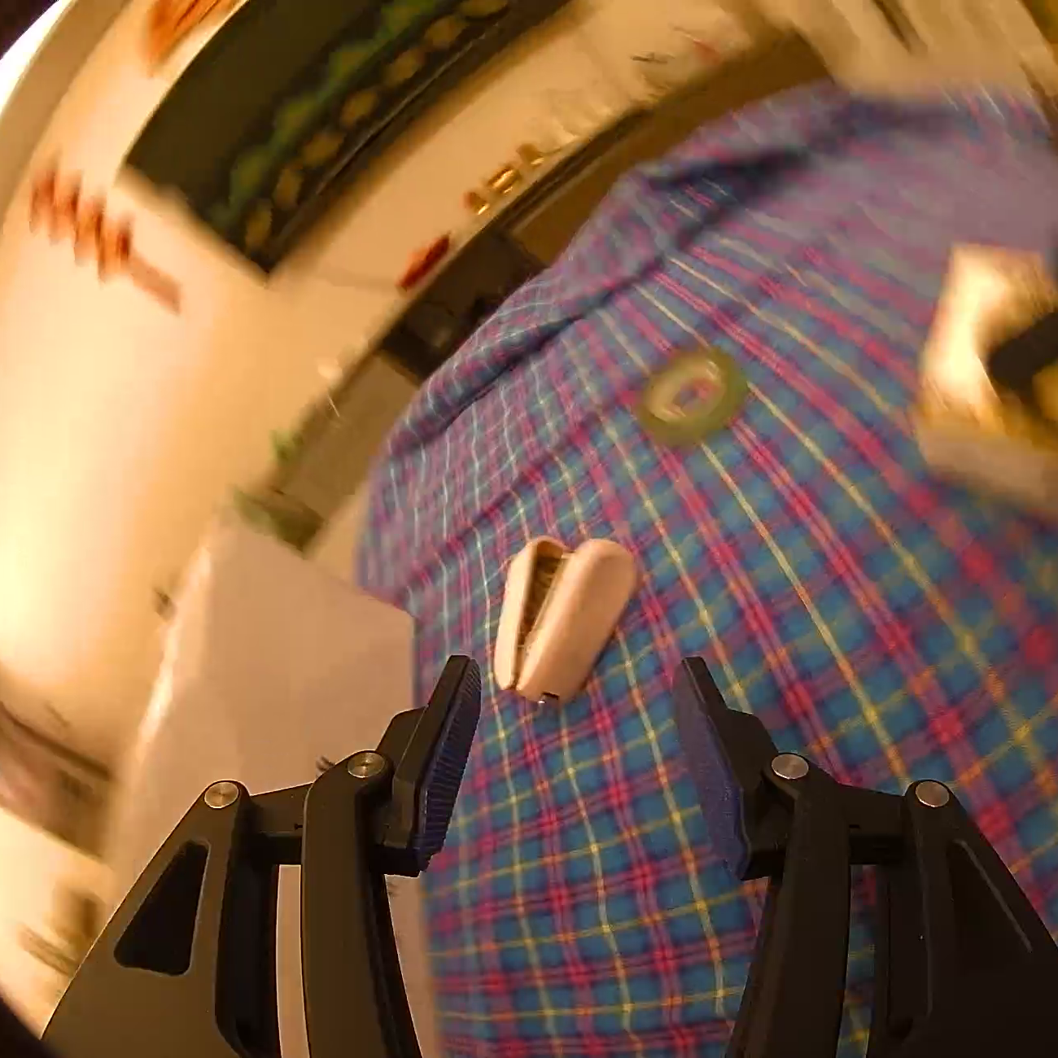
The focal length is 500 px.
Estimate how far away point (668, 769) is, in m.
0.12
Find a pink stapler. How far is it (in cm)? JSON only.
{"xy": [565, 615], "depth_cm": 14.5}
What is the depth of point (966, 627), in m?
0.09
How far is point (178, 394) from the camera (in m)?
1.42
